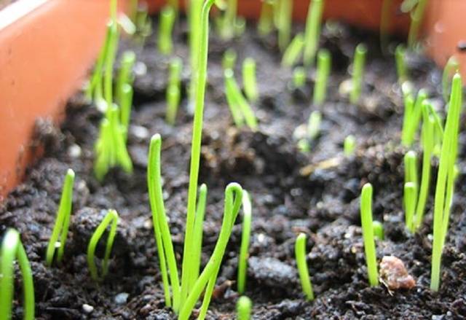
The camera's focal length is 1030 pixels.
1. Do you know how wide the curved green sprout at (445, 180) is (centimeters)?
Just about 0.3cm.
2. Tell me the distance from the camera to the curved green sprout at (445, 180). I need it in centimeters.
Looks like 18.1cm.
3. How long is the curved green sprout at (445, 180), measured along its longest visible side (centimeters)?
It's 3.9cm long.
